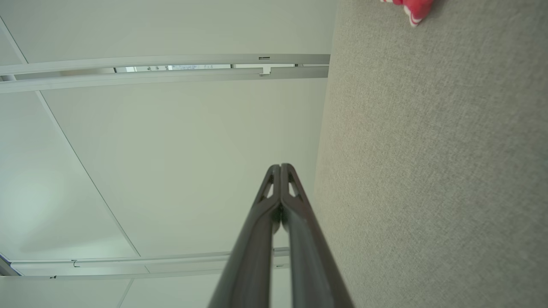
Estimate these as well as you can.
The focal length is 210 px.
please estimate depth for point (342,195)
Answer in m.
0.335
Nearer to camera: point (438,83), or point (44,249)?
point (438,83)
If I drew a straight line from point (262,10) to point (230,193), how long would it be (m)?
0.736
